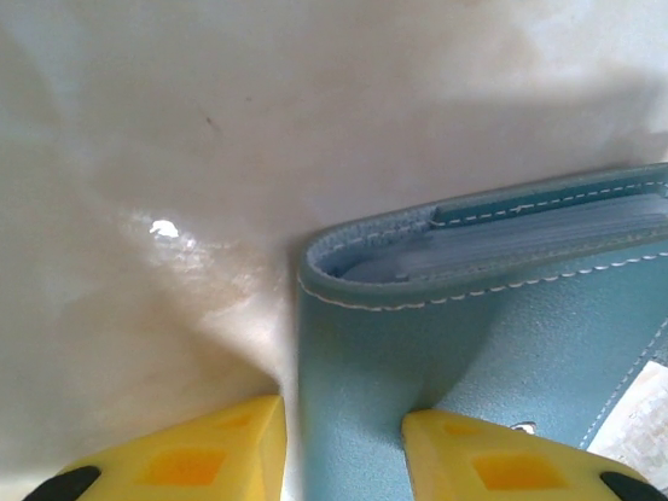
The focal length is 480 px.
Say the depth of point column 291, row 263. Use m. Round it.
0.07 m
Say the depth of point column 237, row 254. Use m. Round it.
0.07 m
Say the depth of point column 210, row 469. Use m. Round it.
0.07 m
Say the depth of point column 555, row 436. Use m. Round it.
0.11 m
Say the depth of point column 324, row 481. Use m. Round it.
0.10 m
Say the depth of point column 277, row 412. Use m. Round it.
0.08 m
